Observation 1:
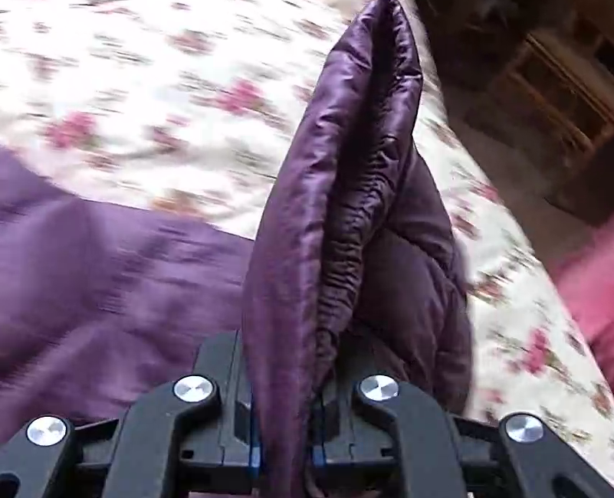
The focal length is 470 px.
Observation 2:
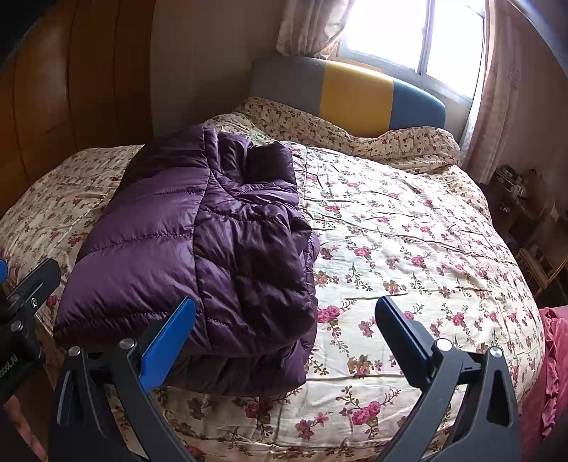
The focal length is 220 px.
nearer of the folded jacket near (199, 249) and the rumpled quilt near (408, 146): the folded jacket
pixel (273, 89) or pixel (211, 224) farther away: pixel (273, 89)
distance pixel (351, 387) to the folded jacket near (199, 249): 0.18 m
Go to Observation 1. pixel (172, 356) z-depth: 0.16 m
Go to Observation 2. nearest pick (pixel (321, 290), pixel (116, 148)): pixel (321, 290)
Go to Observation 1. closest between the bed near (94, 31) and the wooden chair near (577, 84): the bed
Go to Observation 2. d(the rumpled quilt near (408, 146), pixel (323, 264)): 1.06 m
